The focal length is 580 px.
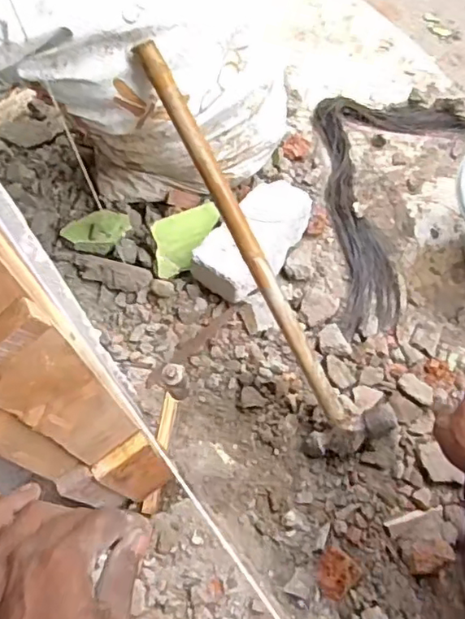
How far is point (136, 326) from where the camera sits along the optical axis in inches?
34.96

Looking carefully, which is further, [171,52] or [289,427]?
[289,427]

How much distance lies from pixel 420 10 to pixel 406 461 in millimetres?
1211

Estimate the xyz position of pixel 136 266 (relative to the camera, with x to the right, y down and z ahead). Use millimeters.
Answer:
(-151, -68, 927)

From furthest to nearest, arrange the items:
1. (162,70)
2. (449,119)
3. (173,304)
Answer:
(449,119)
(173,304)
(162,70)

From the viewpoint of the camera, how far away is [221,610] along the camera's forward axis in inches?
27.64

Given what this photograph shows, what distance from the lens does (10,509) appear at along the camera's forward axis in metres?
0.37

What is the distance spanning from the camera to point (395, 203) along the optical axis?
38.75 inches

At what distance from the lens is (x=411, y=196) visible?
0.99m

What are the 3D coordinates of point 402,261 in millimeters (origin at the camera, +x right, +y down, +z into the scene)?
(280, -78, 940)

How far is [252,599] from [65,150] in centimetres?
77.8

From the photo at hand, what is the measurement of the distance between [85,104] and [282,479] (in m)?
0.54

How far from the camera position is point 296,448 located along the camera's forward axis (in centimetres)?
80.7

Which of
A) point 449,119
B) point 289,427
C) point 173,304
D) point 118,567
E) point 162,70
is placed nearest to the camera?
point 118,567

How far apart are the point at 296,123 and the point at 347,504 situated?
0.67m

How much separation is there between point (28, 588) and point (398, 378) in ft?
2.04

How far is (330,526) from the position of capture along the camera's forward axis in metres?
0.76

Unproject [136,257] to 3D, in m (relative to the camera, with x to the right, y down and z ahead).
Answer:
(-0.153, -0.084, 0.933)

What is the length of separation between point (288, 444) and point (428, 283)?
0.35 m

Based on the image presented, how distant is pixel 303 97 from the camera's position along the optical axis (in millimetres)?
1104

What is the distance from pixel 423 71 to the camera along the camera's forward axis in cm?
113.5

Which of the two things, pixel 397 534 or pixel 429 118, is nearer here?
pixel 397 534
